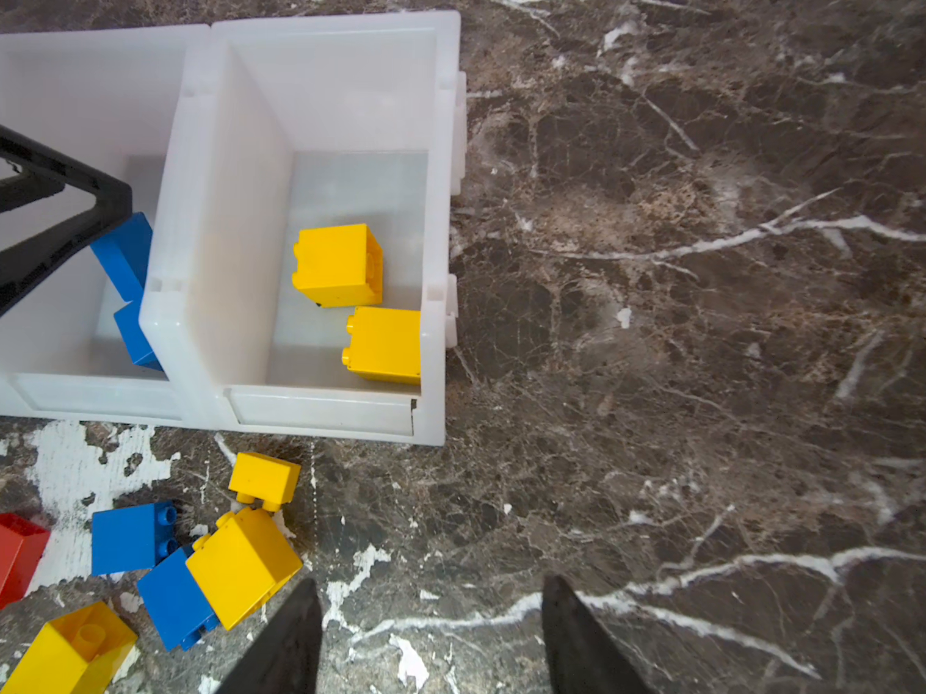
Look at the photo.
Lateral offset direction of the yellow square brick @ (263, 479) relative to the TCP: left or right?
The lateral correction needed for the yellow square brick @ (263, 479) is to the left.
Say whether I should move up or down, in my camera's view, to point at the yellow lego @ (75, 654).
In image space, the end effector points at the yellow lego @ (75, 654) after moving down.
Quick check: fingertips to the small solid-blue studded plastic brick @ (133, 540), along the approach axis, how far?
The gripper's remaining advance to be level with the small solid-blue studded plastic brick @ (133, 540) is 10.2 cm.
Along the gripper's axis, how far is the yellow square brick @ (263, 479) ahead of the jaws?
Along the gripper's pointing direction, the yellow square brick @ (263, 479) lies ahead of the fingertips by 11.3 cm.
Estimate how far the small solid-blue studded plastic brick @ (133, 540) sits to the left or right of the gripper tips.
Lining my fingers up with the small solid-blue studded plastic brick @ (133, 540) takes a sideways move of 16.0 cm to the left.
Say the depth of the yellow lego @ (75, 654).
From the viewpoint of this photo, the yellow lego @ (75, 654) is 20.4 cm away.
How far do I shift left or right to line up with the yellow lego @ (75, 654)?
The side offset from the fingertips to the yellow lego @ (75, 654) works out to 17.3 cm to the left.
